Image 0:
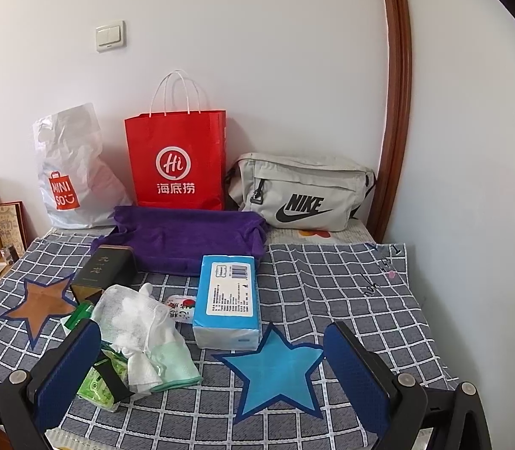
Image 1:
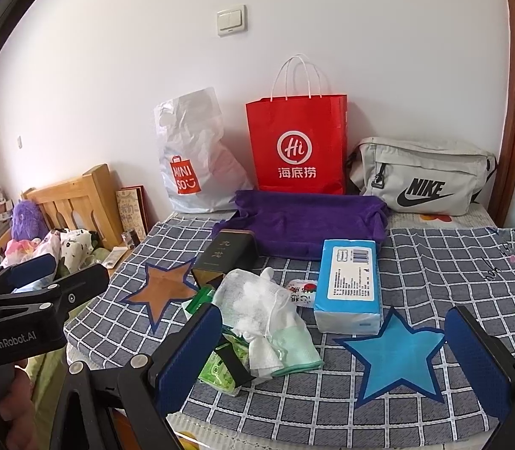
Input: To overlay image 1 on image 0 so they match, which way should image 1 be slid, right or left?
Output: left
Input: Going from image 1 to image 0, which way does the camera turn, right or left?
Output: right
